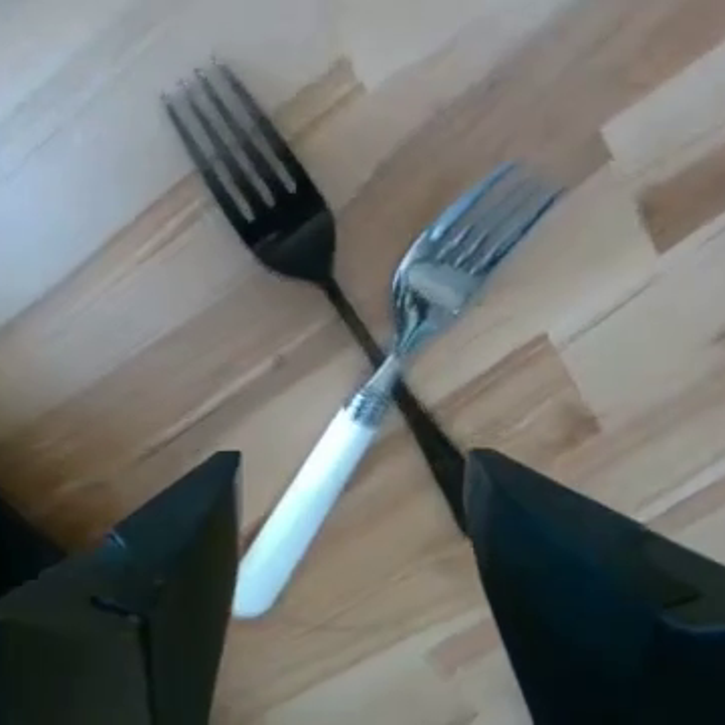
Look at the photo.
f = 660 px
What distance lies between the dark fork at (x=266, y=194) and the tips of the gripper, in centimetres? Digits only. 9.1
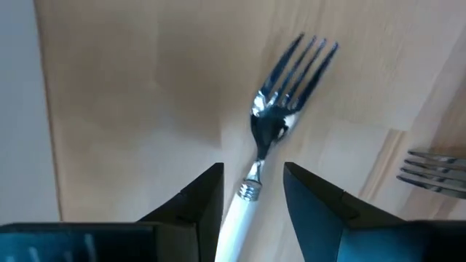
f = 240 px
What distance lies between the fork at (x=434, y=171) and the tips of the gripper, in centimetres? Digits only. 10.8
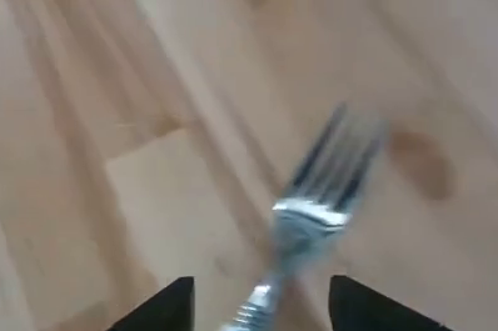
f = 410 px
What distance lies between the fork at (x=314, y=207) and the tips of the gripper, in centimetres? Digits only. 4.9
